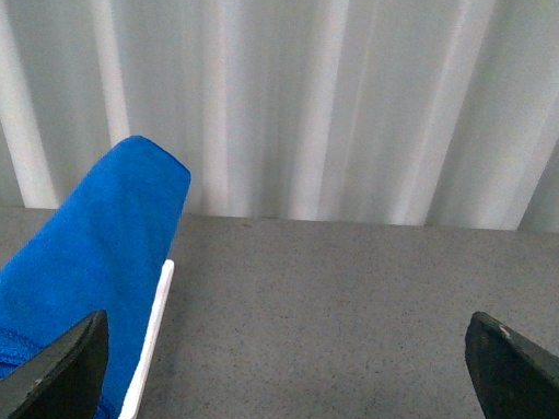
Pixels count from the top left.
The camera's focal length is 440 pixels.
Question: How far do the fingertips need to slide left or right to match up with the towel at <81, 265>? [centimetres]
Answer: Left: 13.1 cm.

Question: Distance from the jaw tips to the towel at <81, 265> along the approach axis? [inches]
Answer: 7.8 in.

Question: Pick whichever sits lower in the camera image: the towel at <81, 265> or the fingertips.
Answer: The fingertips.

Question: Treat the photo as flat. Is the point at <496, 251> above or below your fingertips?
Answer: Above.

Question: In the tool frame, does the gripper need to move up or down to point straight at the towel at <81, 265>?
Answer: Down.

